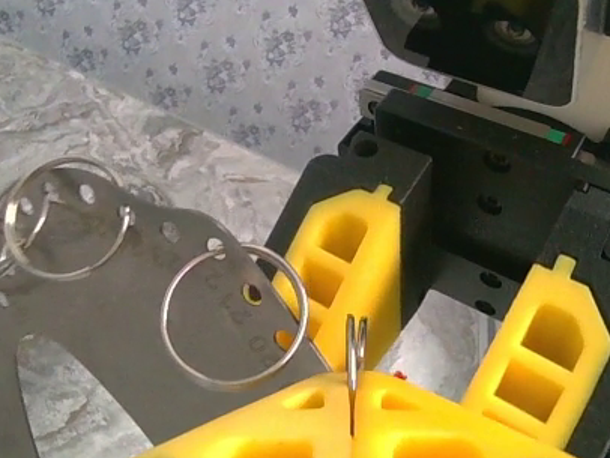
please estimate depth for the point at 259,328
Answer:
5.0 in.
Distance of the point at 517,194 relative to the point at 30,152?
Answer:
19.8 in.
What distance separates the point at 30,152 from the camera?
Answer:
21.1 in.
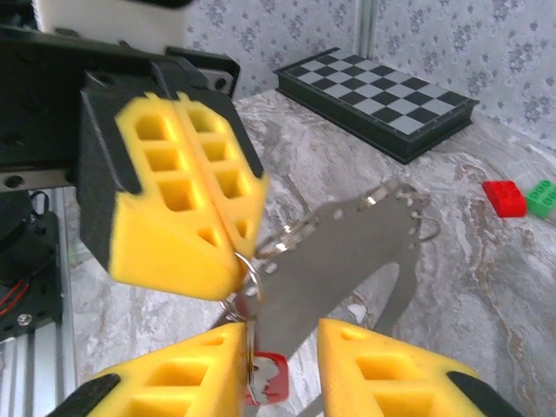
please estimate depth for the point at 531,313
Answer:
13.8 in.
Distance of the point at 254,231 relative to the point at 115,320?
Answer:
14.1 in.
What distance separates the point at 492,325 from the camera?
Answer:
13.6 in.
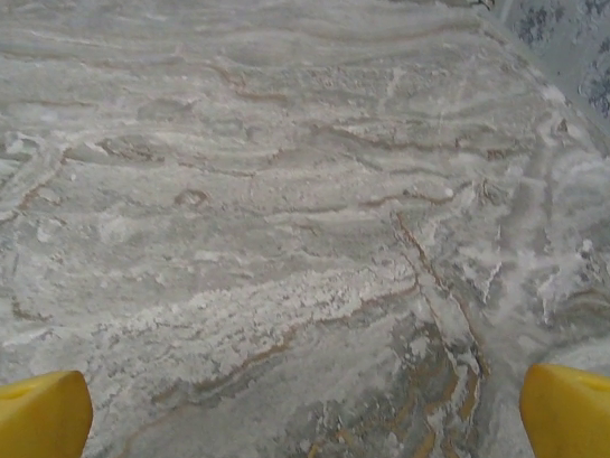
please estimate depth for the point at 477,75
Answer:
11.4 in.
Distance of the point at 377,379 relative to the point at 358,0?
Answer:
12.8 in.
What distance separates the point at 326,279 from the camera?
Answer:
7.0 in.
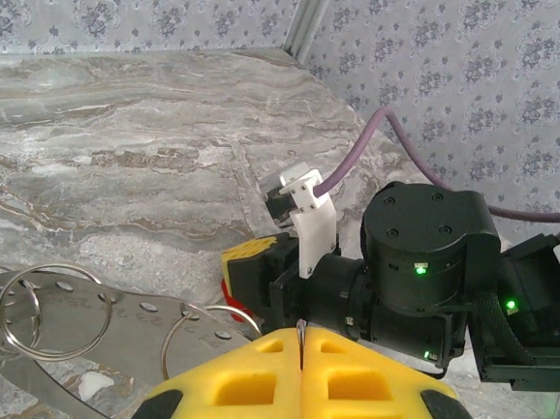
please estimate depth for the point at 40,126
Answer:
16.4 in.
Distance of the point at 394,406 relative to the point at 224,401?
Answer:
1.2 in.
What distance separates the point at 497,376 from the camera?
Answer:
8.6 in.
